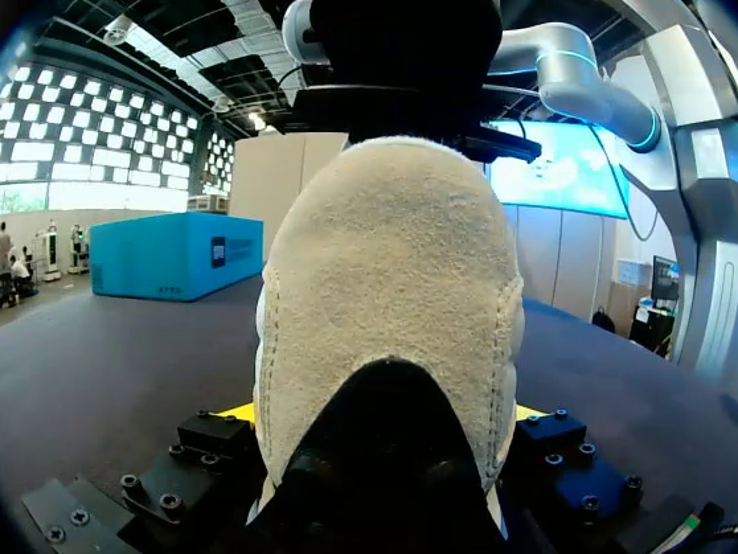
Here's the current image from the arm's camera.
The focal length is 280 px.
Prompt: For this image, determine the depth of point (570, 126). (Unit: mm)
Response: about 1374 mm

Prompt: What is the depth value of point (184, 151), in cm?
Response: about 467.7 cm

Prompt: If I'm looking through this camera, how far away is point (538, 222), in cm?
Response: about 207.4 cm

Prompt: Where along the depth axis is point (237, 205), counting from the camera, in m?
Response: about 2.549 m

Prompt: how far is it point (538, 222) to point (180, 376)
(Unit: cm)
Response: about 255.5 cm

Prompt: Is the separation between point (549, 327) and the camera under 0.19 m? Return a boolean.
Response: false

